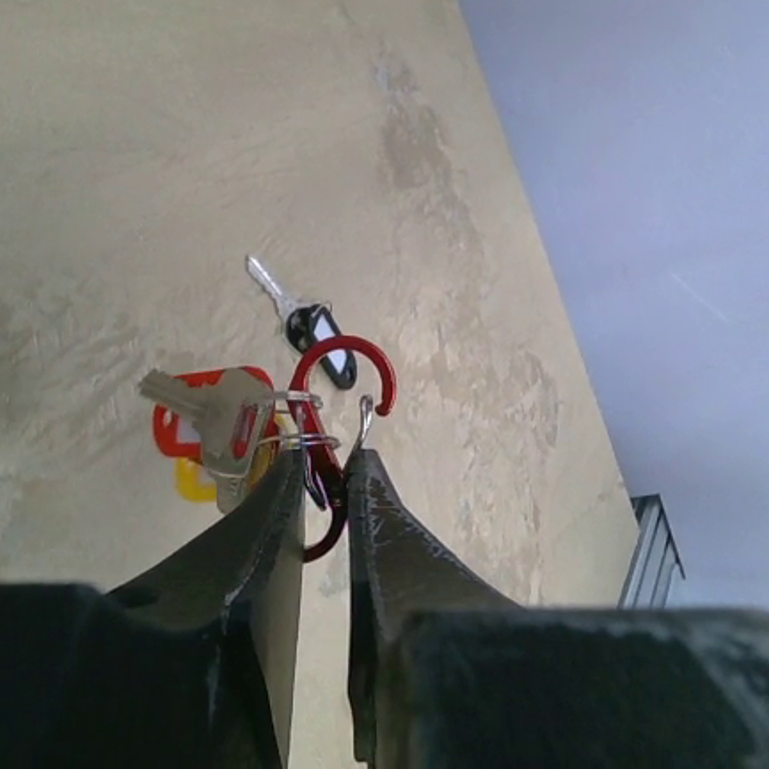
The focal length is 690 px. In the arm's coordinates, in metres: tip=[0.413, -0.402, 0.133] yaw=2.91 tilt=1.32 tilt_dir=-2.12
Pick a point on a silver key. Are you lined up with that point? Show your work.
Silver key: at (229, 412)
Where the gripper would land, going straight down: (54, 504)
Error right in the image ≈ -0.005 m, after correcting for the viewing angle (in raw pixels, the point is right of the landing spot)
Error up in the image ≈ 0.014 m
Image right, in the arm's axes = (cos(yaw), sin(yaw)) = (cos(2.91), sin(2.91)) = (-0.973, 0.230)
Image up, in the arm's axes = (-sin(yaw), cos(yaw)) = (-0.230, -0.973)
Move = error right × image right + error up × image up = -0.005 × (-0.973, 0.230) + 0.014 × (-0.230, -0.973) = (0.002, -0.015) m
New position = tip + move = (0.413, -0.402) + (0.002, -0.015) = (0.415, -0.417) m
Distance to move = √(0.002² + (-0.015)²) = 0.015 m
Lined up (within 0.02 m)? 0.015 < 0.02, so yes
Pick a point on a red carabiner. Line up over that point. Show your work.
Red carabiner: at (325, 466)
Where the gripper would land, going straight down: (54, 504)
Error right in the image ≈ -0.005 m, after correcting for the viewing angle (in raw pixels, the point is right of the landing spot)
Error up in the image ≈ -0.002 m
Image right, in the arm's axes = (cos(yaw), sin(yaw)) = (cos(2.91), sin(2.91)) = (-0.973, 0.230)
Image up, in the arm's axes = (-sin(yaw), cos(yaw)) = (-0.230, -0.973)
Move = error right × image right + error up × image up = -0.005 × (-0.973, 0.230) + (-0.002) × (-0.230, -0.973) = (0.005, 0.001) m
New position = tip + move = (0.413, -0.402) + (0.005, 0.001) = (0.418, -0.401) m
Distance to move = √(0.005² + 0.001²) = 0.005 m
Lined up to begin with (within 0.02 m)? 0.005 < 0.02, so yes
